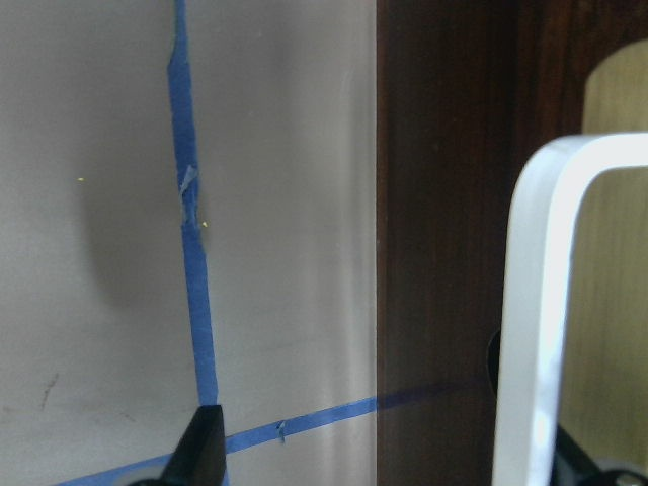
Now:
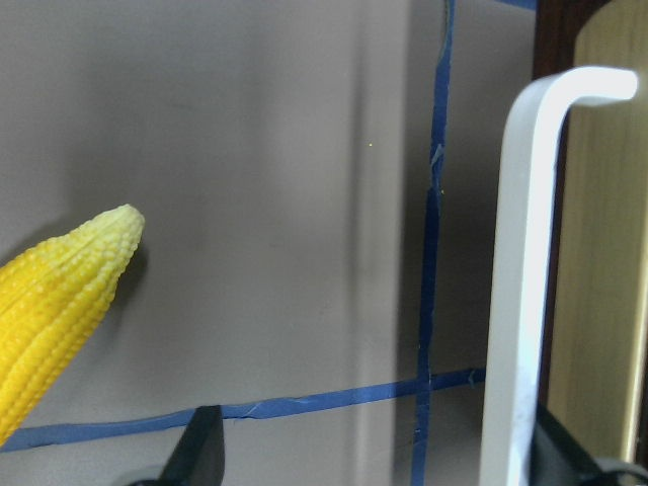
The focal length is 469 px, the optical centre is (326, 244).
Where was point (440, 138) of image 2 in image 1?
[190, 157]
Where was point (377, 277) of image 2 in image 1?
[124, 340]
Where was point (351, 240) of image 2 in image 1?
[76, 301]
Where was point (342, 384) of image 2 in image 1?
[98, 467]
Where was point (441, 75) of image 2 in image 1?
[177, 76]
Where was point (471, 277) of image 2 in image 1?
[264, 319]
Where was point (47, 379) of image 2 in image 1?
out of view
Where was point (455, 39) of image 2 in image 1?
[190, 27]
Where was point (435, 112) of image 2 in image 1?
[176, 126]
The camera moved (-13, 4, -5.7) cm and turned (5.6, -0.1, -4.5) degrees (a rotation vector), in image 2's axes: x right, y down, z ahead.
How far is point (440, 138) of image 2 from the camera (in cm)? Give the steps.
Same point in image 1: (190, 157)
Lens distortion: small
Corrected for the turn = (190, 157) rotated by (-5.6, 0.1, 4.5) degrees = (198, 194)
Disparity in x = 198 - 440 = -242 px
Pixels from centre = 198 - 326 = -128 px
Depth = (focal length · move right - pixels from centre · move ahead) / disparity = (469 · (-13) - (-128) · (-5.7)) / (-242) = (-6097 - 729.6) / (-242) = -6826.6 / (-242) = 28.2 cm
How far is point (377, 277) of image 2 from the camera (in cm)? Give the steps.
Same point in image 1: (124, 340)
Lens distortion: small
Corrected for the turn = (124, 340) rotated by (-5.6, 0.1, 4.5) degrees = (111, 372)
Disparity in x = 111 - 377 = -266 px
Pixels from centre = 111 - 326 = -215 px
Depth = (focal length · move right - pixels from centre · move ahead) / disparity = (469 · (-13) - (-215) · (-5.7)) / (-266) = (-6097 - 1225.5) / (-266) = -7322.5 / (-266) = 27.5 cm
